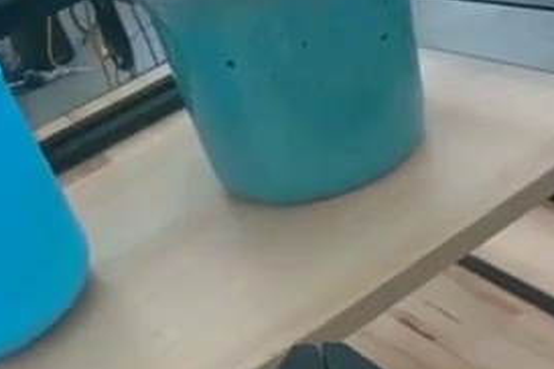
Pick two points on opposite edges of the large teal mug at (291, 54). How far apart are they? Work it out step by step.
Actual size ≈ 9.1 cm
Edge pixels: (181, 91), (410, 15)
Apparent size = √((410 - 181)² + (91 - 15)²) = 241 px
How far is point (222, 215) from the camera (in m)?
0.28
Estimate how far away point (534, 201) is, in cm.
24.2
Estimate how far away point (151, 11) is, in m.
0.24
